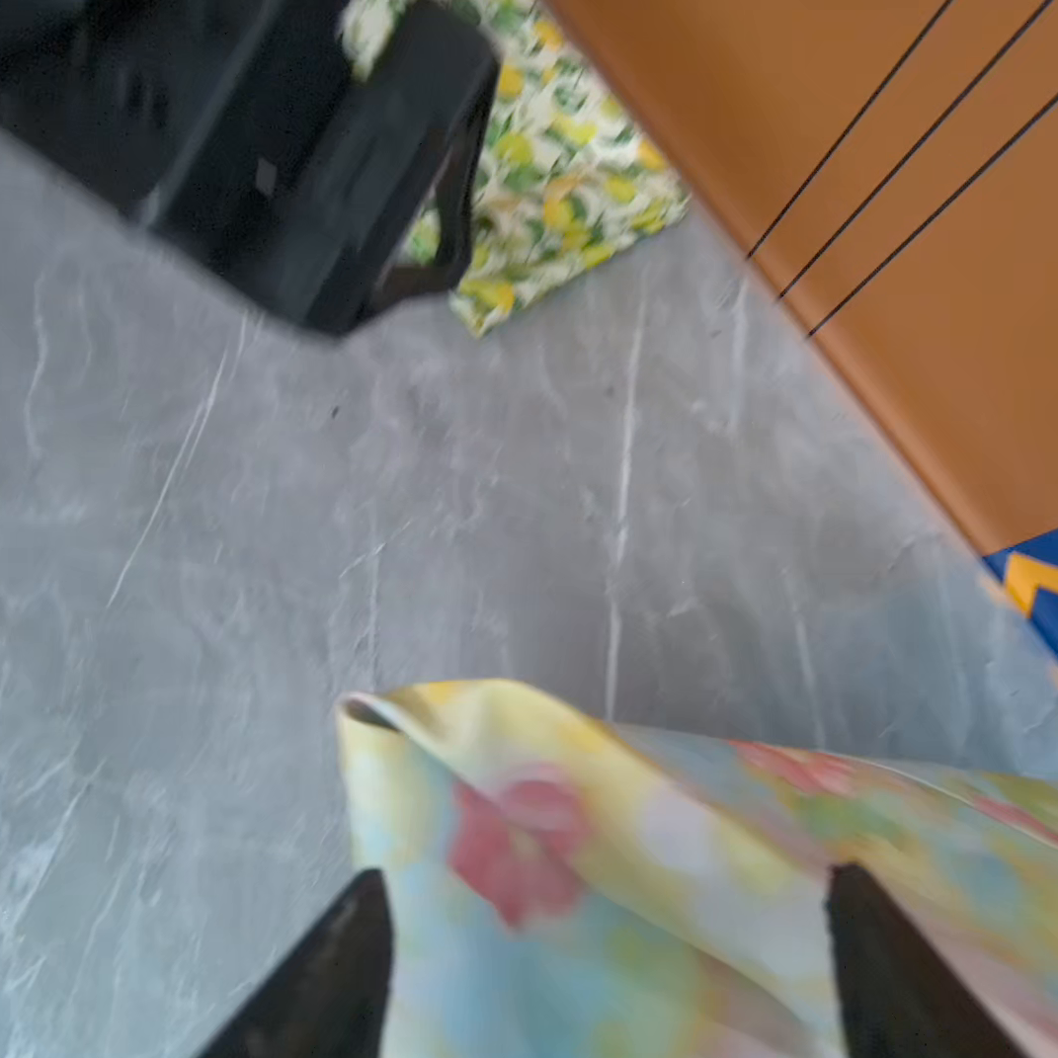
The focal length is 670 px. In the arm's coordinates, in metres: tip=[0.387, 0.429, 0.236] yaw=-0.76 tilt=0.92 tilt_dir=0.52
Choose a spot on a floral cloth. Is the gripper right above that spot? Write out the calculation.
Floral cloth: at (578, 187)
Where the gripper would land: (419, 849)
Offset right in the picture ≈ 0.050 m
Offset up in the picture ≈ 0.329 m
Picture right, in the arm's axes = (cos(yaw), sin(yaw)) = (cos(-0.76), sin(-0.76)) = (0.725, -0.689)
Picture up, in the arm's axes = (-sin(yaw), cos(yaw)) = (0.689, 0.725)
Move = offset right × picture right + offset up × picture up = 0.050 × (0.725, -0.689) + 0.329 × (0.689, 0.725) = (0.263, 0.204) m
Target = tip + move = (0.387, 0.429) + (0.263, 0.204) = (0.650, 0.633) m
Length of the move = √(0.263² + 0.204²) = 0.333 m
Lined up (within 0.02 m)? 0.333 ≥ 0.02, so no
